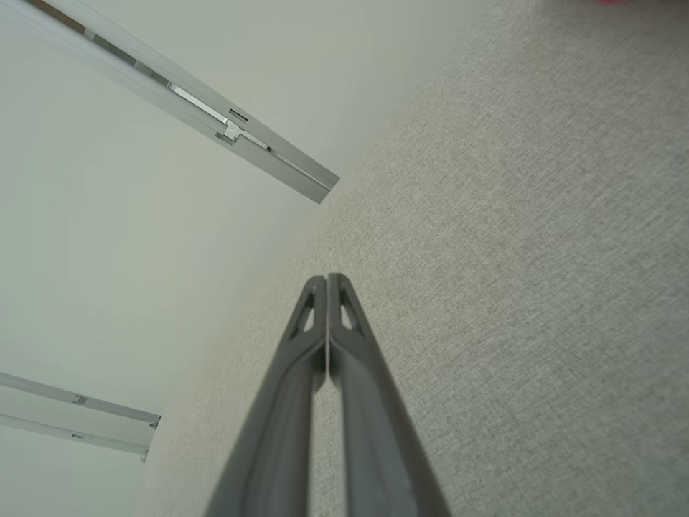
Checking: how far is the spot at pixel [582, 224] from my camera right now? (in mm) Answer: The spot at pixel [582, 224] sits about 165 millimetres away.
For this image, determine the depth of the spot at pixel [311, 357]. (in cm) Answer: Roughly 7.6 centimetres from the viewpoint.
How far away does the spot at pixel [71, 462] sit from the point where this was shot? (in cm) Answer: Around 109.7 centimetres.
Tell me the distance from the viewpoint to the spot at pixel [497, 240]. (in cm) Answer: Maybe 19.6 centimetres.
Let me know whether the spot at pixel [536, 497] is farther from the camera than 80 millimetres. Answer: yes
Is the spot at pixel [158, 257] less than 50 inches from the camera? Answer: yes
